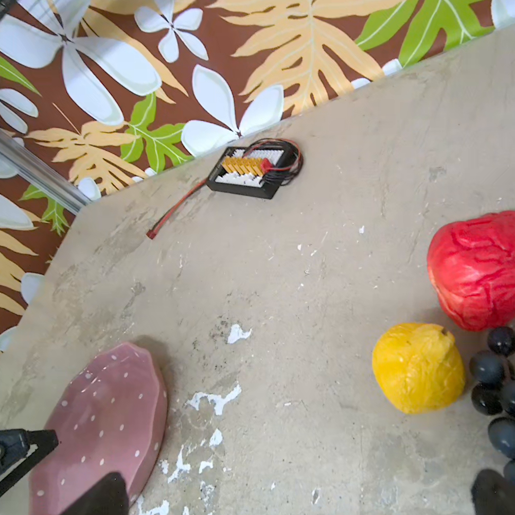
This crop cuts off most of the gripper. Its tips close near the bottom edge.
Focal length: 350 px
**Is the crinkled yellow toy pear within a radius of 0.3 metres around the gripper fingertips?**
yes

